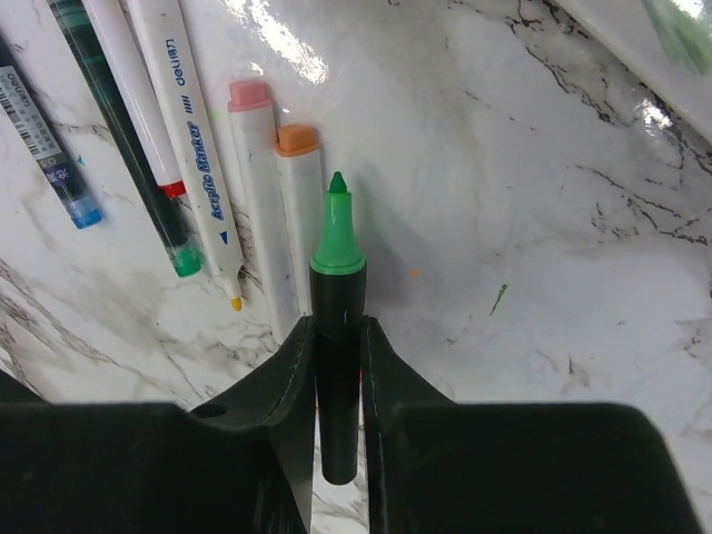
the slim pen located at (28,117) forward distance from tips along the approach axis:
55 mm
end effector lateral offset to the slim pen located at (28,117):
left by 107 mm
